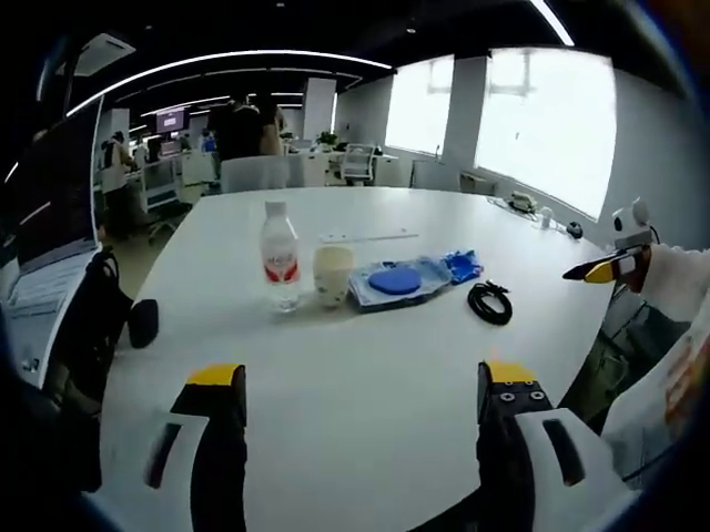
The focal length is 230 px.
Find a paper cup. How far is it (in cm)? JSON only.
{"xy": [334, 261], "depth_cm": 36.1}
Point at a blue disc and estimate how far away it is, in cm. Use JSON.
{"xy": [397, 282], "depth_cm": 44.7}
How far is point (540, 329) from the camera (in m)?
0.36
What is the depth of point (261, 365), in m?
0.27
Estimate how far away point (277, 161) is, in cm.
106.6
